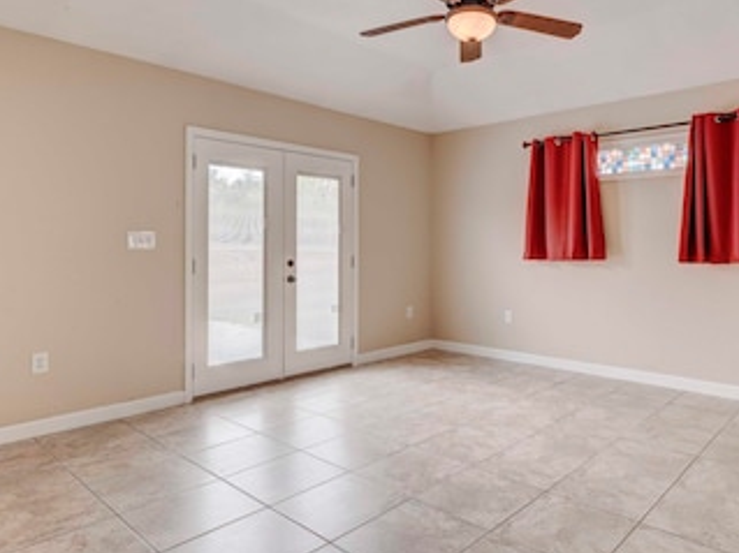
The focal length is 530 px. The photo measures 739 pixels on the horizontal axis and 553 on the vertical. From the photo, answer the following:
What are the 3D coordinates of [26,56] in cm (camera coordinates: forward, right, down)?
(391, -207, -139)

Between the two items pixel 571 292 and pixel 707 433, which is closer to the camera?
pixel 707 433

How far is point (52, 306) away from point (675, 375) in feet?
15.3

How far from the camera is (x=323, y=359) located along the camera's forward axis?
17.8 feet

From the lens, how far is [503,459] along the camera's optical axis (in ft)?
9.75

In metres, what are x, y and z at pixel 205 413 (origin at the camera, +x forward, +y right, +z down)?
(4.27, -1.13, 1.02)

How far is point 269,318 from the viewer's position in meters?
5.02

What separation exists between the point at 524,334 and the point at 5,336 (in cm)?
410

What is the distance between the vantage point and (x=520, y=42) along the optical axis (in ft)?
13.6

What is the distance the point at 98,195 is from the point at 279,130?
1.55 m

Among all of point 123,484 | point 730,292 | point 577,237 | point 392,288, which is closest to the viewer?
point 123,484

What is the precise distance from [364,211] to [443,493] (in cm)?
357

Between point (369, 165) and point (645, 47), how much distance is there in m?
2.92

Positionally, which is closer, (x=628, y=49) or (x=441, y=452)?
(x=441, y=452)

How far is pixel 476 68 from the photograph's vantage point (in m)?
4.71

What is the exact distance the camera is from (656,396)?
391 centimetres

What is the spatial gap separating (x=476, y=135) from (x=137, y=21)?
3232mm

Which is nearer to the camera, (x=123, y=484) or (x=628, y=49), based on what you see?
(x=123, y=484)

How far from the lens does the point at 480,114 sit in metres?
5.39

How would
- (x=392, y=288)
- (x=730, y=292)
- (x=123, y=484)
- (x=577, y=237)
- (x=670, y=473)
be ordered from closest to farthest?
(x=670, y=473) → (x=123, y=484) → (x=730, y=292) → (x=577, y=237) → (x=392, y=288)

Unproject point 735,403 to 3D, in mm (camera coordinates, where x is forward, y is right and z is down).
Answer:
(3618, 2868, 1003)

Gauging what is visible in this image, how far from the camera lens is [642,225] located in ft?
14.0

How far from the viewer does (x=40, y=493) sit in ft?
9.96
